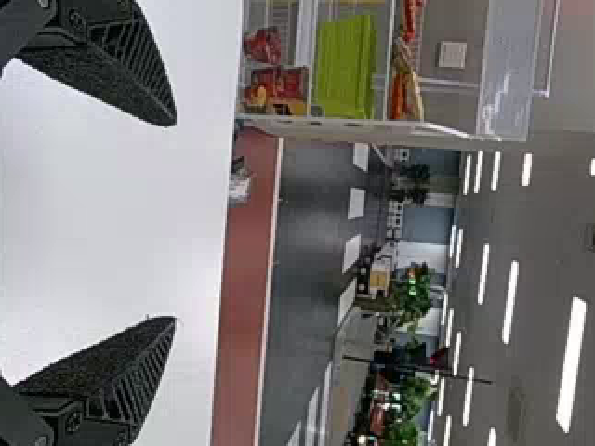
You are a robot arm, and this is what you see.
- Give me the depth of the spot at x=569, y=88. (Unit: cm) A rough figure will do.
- 178 cm from the camera.
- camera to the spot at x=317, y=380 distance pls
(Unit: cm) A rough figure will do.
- About 558 cm.
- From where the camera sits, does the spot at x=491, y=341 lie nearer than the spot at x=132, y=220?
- no
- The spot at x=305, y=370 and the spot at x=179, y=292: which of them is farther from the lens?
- the spot at x=305, y=370
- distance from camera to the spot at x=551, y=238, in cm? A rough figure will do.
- It's roughly 458 cm from the lens.
